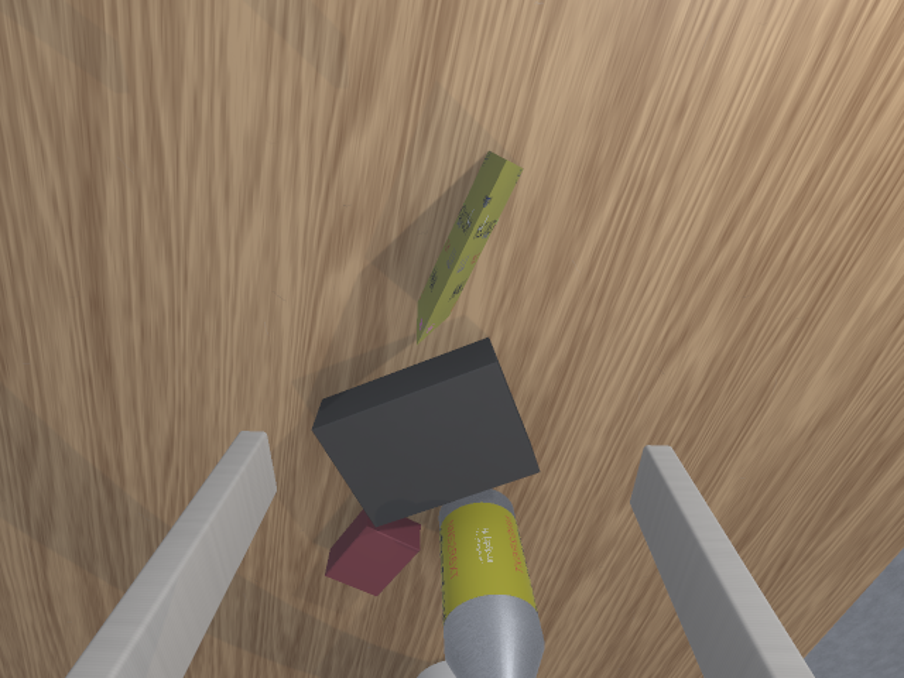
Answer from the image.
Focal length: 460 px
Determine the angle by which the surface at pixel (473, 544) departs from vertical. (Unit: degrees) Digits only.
0
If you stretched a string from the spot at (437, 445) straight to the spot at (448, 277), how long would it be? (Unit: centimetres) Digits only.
11.7
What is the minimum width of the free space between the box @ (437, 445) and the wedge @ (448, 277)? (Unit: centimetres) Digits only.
2.3
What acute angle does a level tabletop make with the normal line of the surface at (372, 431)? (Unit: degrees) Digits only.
90
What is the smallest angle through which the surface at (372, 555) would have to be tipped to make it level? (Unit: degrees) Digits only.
0
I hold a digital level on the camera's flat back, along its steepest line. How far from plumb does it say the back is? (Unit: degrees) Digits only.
64
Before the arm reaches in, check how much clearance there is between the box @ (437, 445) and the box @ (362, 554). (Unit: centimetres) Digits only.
1.1
